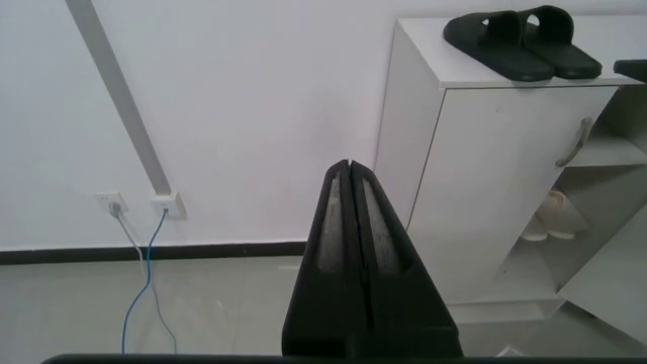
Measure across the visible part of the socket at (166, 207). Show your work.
Real size ≈ 6.4 cm
Edges: (155, 210), (182, 203)
Apparent size = sqrt((182 - 155)^2 + (210 - 203)^2) = 28 px
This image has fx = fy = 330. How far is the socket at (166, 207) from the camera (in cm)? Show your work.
Distance = focal length * real size / apparent size = 330 * 6.4 / 28 = 75.4 cm
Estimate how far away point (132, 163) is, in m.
0.682
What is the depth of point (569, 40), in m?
0.414
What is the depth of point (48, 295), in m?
0.832
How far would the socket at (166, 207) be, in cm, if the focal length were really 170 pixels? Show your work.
Distance = focal length * real size / apparent size = 170 * 6.4 / 28 = 38.9 cm
